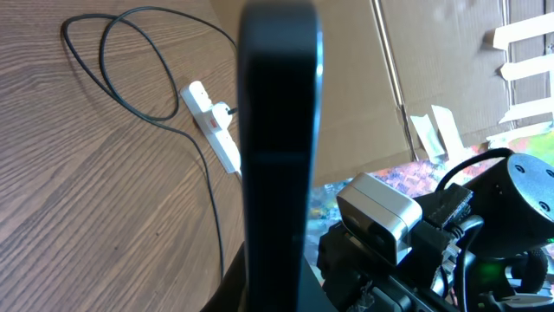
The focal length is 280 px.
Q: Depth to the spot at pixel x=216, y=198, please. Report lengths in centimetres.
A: 55.5
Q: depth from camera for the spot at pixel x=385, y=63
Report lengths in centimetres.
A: 84.5
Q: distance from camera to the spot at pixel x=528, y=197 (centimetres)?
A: 16.8
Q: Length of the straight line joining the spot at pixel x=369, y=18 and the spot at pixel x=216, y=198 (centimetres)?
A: 65.2
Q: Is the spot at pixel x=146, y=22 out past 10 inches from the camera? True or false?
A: true
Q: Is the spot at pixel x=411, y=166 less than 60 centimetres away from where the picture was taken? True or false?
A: false
